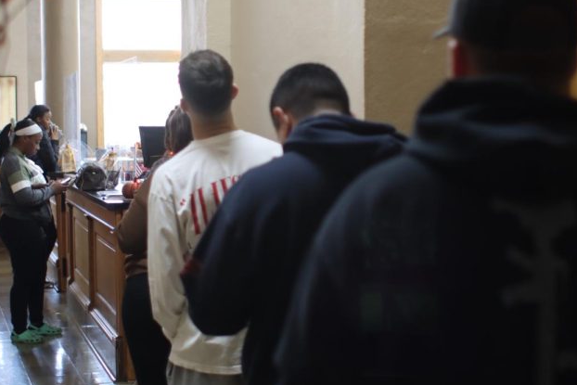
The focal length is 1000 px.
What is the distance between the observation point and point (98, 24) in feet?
69.2

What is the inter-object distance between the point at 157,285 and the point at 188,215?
0.25 metres

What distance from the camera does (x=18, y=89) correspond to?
1954cm

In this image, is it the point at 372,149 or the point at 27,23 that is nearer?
the point at 372,149

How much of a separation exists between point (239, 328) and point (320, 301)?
97 cm

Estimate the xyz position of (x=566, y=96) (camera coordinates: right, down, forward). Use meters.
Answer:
(0.36, -0.13, 1.30)

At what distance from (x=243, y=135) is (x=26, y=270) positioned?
4510 millimetres

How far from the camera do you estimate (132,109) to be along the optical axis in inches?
861

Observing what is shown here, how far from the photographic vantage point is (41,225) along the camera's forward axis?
746 cm

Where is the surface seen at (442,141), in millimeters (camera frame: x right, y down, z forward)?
(198, -66, 1290)

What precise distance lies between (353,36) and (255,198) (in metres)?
1.54

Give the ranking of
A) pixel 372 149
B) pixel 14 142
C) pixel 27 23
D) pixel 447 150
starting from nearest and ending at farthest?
1. pixel 447 150
2. pixel 372 149
3. pixel 14 142
4. pixel 27 23

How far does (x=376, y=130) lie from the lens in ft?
7.37

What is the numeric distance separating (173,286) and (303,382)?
70.8 inches

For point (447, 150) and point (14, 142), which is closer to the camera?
point (447, 150)

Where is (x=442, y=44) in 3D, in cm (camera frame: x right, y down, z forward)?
(56, -54, 363)

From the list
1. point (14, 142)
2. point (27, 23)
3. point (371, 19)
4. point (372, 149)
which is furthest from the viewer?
point (27, 23)

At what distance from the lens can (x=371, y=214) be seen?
132 cm

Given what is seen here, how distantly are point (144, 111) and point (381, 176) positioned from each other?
21.0 metres

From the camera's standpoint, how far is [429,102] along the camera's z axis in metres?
1.33

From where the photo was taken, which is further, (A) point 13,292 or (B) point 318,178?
(A) point 13,292

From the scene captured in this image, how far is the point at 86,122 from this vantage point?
21.5 m

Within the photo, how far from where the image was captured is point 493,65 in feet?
4.38
